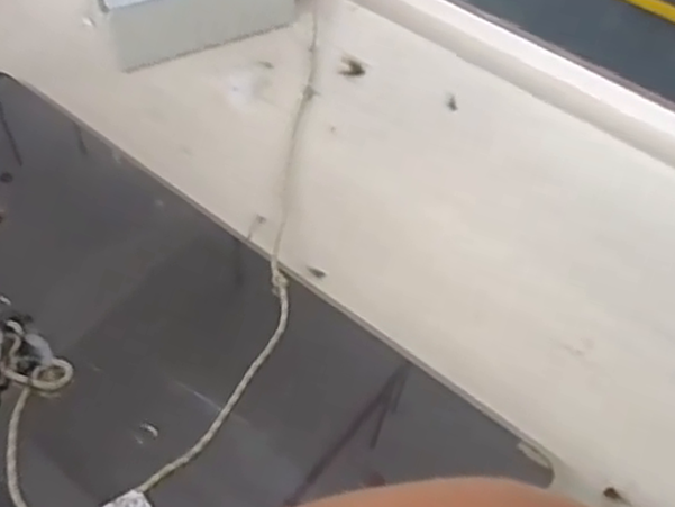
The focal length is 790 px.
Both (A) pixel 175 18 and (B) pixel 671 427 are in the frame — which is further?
(A) pixel 175 18

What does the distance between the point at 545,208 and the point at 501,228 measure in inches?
1.44

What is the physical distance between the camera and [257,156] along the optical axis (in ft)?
1.78

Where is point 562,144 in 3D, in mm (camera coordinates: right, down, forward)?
(162, -80, 573)

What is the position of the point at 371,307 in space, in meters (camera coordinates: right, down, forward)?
(0.020, 0.031, 0.481)

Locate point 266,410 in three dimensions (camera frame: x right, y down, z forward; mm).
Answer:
(-37, 81, 417)

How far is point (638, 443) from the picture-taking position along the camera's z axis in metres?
0.45

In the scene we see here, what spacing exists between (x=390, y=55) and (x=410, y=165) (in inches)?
4.41

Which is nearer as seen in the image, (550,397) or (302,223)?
(550,397)

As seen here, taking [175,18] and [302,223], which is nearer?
[302,223]

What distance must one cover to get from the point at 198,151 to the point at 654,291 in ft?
1.03

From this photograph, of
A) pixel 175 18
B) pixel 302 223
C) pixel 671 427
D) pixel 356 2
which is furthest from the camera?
pixel 356 2

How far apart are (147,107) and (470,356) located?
0.936 ft

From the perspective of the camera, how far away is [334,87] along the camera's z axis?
23.17 inches

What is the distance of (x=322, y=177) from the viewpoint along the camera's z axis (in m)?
0.54

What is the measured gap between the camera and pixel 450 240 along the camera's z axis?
523 millimetres

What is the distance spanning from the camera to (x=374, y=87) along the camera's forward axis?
0.59 metres

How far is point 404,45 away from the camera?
626 mm

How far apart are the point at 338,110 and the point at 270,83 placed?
5.5 cm

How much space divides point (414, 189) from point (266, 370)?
182 mm

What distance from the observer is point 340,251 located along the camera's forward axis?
50.4 centimetres

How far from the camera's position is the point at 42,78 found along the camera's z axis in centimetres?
55.1

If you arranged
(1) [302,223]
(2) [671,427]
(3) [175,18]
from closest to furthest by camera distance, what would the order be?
(2) [671,427] → (1) [302,223] → (3) [175,18]
